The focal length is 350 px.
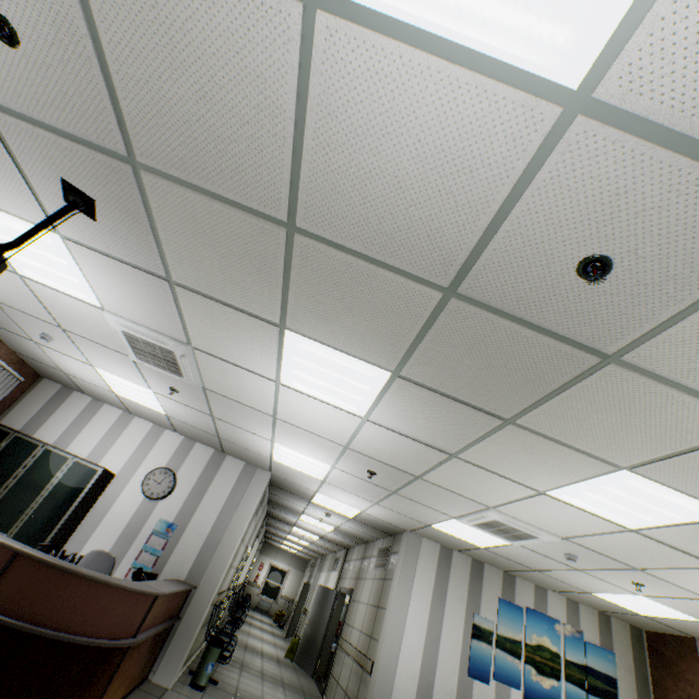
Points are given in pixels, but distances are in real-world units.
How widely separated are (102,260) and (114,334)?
1.47m

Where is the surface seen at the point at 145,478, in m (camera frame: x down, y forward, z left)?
(2.38, 6.43, 3.75)

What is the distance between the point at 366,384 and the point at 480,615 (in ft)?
19.8

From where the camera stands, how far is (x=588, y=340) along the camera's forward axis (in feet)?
6.46

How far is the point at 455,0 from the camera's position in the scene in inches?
44.0

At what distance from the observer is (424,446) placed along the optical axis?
3.72 meters

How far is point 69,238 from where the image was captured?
2.91 meters

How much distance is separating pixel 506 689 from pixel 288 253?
799 centimetres

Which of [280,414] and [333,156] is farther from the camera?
[280,414]

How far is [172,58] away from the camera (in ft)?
5.04

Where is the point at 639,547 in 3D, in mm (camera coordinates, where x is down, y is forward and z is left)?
(2224, 3922, -3254)

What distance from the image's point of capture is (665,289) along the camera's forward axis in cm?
161

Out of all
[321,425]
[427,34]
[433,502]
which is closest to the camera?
[427,34]

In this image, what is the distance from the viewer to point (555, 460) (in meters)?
3.07

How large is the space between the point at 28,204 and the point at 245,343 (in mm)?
1932

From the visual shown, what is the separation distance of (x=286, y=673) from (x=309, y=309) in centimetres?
1064

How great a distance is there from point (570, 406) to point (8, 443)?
8093mm

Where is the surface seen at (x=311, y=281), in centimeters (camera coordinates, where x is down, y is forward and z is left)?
(-46, 233, 25)

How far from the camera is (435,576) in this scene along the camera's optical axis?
6621 millimetres

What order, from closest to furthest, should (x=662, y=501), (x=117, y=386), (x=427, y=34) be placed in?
(x=427, y=34), (x=662, y=501), (x=117, y=386)

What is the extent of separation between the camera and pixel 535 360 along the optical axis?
222 cm

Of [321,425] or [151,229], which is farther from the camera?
[321,425]

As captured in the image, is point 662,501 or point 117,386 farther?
point 117,386
